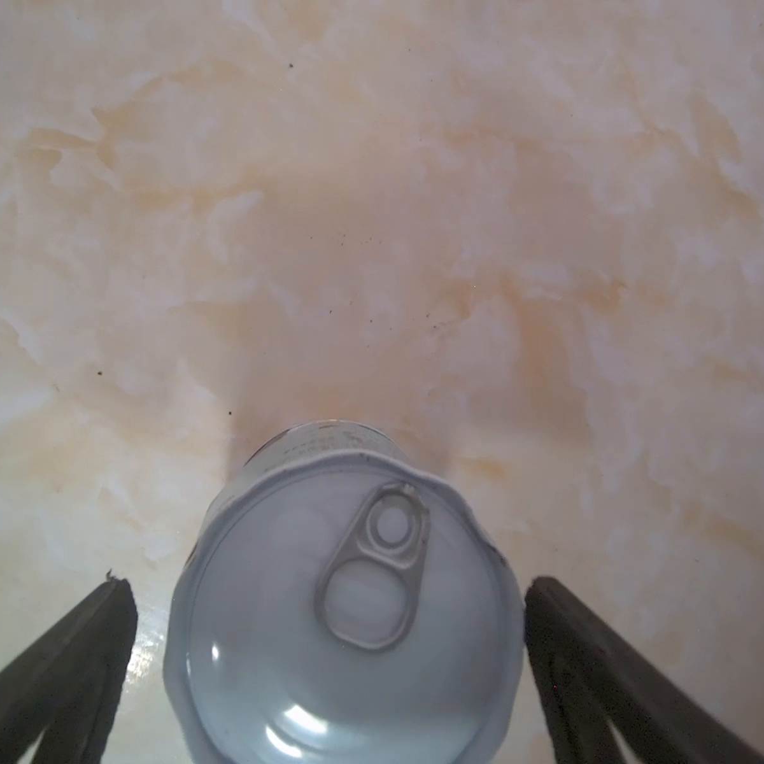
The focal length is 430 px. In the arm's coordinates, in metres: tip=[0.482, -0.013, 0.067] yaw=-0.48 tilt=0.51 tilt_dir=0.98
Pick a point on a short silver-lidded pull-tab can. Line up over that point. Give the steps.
Short silver-lidded pull-tab can: at (345, 615)
Where the gripper would land: (321, 610)
Offset right in the picture: about 0.005 m
Offset up in the picture: about 0.001 m
Picture right, in the arm's axes = (cos(yaw), sin(yaw)) = (cos(-0.48), sin(-0.48)) = (0.887, -0.462)
Picture up, in the arm's axes = (-sin(yaw), cos(yaw)) = (0.462, 0.887)
Move = offset right * picture right + offset up * picture up = 0.005 * (0.887, -0.462) + 0.001 * (0.462, 0.887) = (0.005, -0.001) m
New position = tip + move = (0.482, -0.013) + (0.005, -0.001) = (0.487, -0.014) m
Length of the move = sqrt(0.005^2 + (-0.001)^2) = 0.005 m
Lined up before moving (within 0.02 m)? 0.005 < 0.02, so yes
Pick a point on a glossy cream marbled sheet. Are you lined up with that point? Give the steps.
Glossy cream marbled sheet: at (367, 230)
Where the gripper would land: (321, 610)
Offset right in the picture: about 0.020 m
Offset up in the picture: about 0.096 m
Picture right, in the arm's axes = (cos(yaw), sin(yaw)) = (cos(-0.48), sin(-0.48)) = (0.887, -0.462)
Picture up, in the arm's axes = (-sin(yaw), cos(yaw)) = (0.462, 0.887)
Move = offset right * picture right + offset up * picture up = 0.020 * (0.887, -0.462) + 0.096 * (0.462, 0.887) = (0.062, 0.076) m
New position = tip + move = (0.482, -0.013) + (0.062, 0.076) = (0.544, 0.063) m
Length of the move = sqrt(0.062^2 + 0.076^2) = 0.098 m
Lined up (within 0.02 m)? 0.098 >= 0.02, so no
